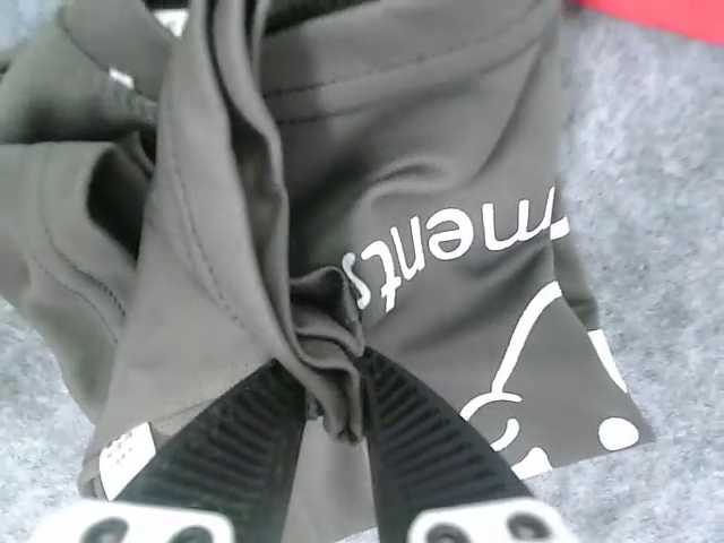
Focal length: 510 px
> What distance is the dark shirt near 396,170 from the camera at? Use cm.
Around 12.7 cm.
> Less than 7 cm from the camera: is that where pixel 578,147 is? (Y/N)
N
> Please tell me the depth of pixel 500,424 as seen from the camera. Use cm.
Around 15.7 cm.
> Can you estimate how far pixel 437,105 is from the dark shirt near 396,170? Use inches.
I get 0.7 in.
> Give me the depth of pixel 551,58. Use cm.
12.2 cm, roughly.
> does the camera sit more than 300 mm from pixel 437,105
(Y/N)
N
